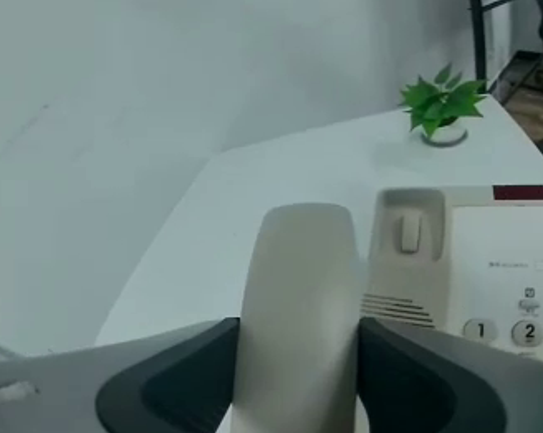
Q: What distance is there between the beige telephone handset at 303,377 and the surface at 355,167? Roughly is fine. Write numbers in words.
A: Thirty centimetres.
Q: I'd like the distance from the camera to the beige telephone handset at 303,377. Roughly is fine. Write numbers in words.
A: Eight centimetres.
Q: depth from camera for the surface at 227,286
Roughly is fine. Write numbers in words.
A: Twenty-eight centimetres.
Q: So how far away from us is the surface at 418,85 in this picture? Roughly is fine. Write numbers in words.
A: Twenty-eight centimetres.
